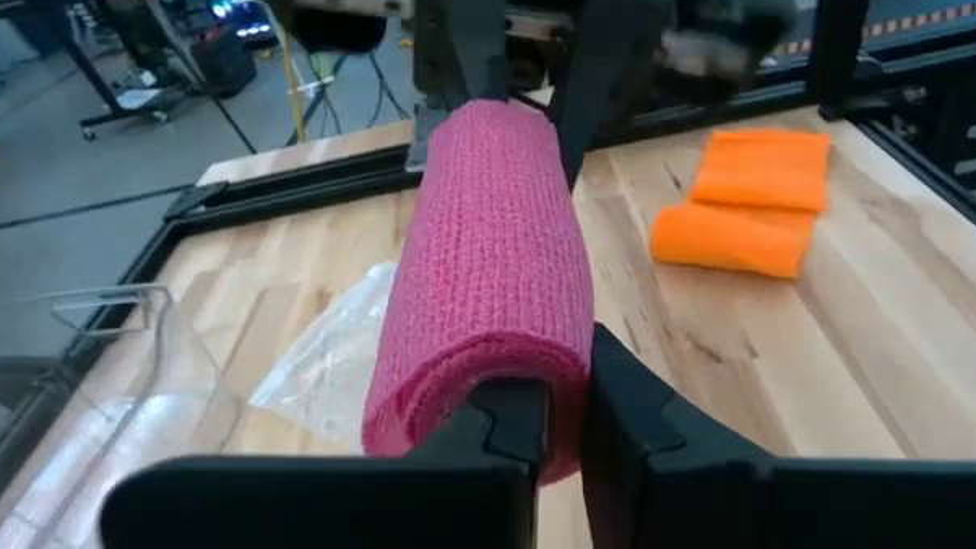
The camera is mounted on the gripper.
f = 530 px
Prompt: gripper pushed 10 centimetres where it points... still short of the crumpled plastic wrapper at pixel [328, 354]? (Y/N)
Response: Y

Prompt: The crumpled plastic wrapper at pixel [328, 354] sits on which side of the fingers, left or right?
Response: To center on the crumpled plastic wrapper at pixel [328, 354], the arm must translate left.

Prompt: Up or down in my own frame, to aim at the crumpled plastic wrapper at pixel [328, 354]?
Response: For the fingers to point right at the crumpled plastic wrapper at pixel [328, 354], the wrist-cam view says move down.

